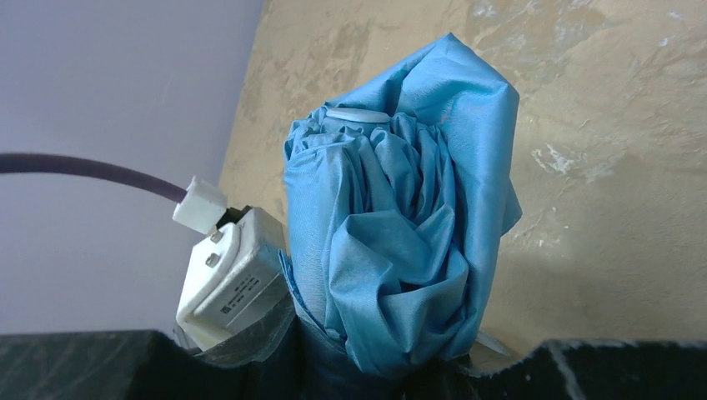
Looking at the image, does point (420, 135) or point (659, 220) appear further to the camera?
point (659, 220)

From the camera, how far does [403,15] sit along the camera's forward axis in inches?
13.21

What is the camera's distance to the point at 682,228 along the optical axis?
6.14 inches

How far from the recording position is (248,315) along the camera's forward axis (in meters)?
0.145

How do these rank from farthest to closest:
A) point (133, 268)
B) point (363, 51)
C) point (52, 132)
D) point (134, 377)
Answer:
point (133, 268) > point (52, 132) > point (363, 51) > point (134, 377)

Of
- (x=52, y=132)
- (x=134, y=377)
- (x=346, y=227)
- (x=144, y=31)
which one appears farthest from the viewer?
(x=144, y=31)

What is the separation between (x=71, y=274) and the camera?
609 mm

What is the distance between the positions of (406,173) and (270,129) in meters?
0.482

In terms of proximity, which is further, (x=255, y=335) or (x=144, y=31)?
(x=144, y=31)

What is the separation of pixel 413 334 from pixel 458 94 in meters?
0.060

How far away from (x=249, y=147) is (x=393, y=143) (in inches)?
21.38

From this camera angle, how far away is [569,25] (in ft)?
0.691

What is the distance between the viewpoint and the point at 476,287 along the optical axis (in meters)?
0.085

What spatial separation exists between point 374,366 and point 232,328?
8.2cm

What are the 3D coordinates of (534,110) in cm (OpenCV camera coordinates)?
(10.7, -5.7, 21.9)

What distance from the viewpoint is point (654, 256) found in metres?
0.161

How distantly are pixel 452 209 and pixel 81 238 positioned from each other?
0.720 metres

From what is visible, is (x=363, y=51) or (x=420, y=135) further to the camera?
(x=363, y=51)

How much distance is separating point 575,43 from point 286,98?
387 millimetres

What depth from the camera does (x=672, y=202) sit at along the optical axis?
0.525 feet

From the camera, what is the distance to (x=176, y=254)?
702 mm

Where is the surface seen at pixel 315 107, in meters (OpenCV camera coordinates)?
(-0.054, -0.119, 0.441)

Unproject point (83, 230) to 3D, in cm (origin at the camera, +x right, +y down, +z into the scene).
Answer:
(-46.8, 4.3, 60.6)
